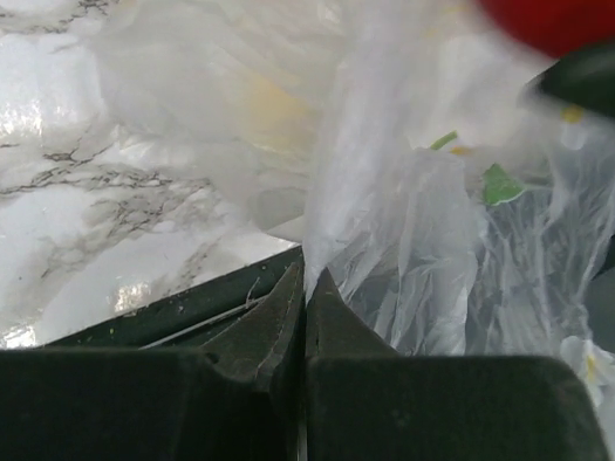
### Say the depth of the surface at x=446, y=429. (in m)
About 0.029 metres.

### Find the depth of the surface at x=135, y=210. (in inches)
About 11.3 inches.

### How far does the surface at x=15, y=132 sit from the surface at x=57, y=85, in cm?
About 3.5 centimetres.

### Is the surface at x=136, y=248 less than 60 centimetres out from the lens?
Yes.

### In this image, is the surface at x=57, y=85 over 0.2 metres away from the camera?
Yes.

